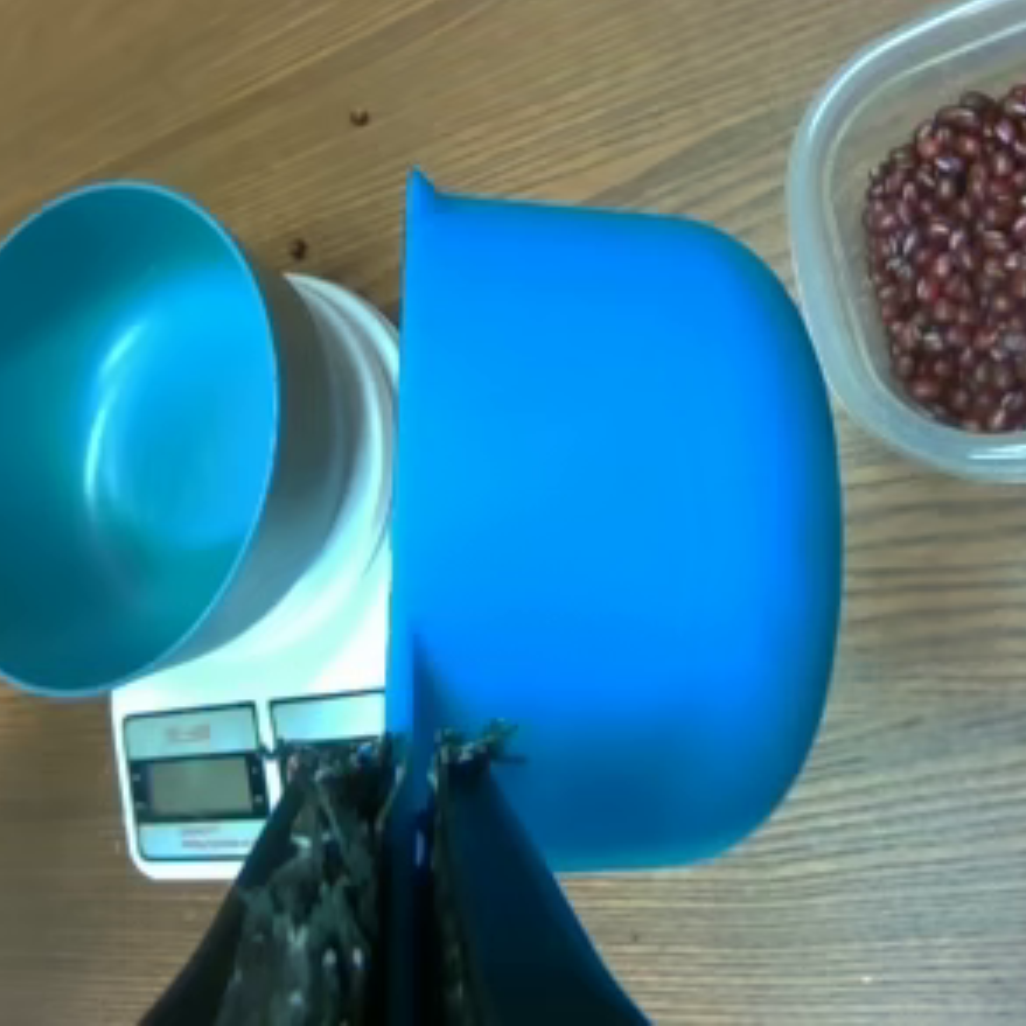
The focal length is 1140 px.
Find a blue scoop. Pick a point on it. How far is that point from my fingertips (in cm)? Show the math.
Where the fingertips would meet: at (422, 807), depth ≈ 9.5 cm
Blue scoop: at (618, 460), depth ≈ 10.3 cm
Forward = object depth - fingertip depth = 10.3 - 9.5 = 0.8 cm
Right of the fingertips ≈ 1.8 cm
Down from the fingertips ≈ -2.8 cm
Total distance = √(forward² + right² + down²) = √(0.8² + 1.8² + (-2.8)²) = 3.4 cm
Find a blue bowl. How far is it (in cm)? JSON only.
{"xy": [127, 453], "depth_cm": 43.8}
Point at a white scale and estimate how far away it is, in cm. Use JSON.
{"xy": [288, 688], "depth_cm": 40.3}
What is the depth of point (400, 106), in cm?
45.2
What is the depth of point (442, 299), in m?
0.110
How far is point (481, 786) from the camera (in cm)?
8.3
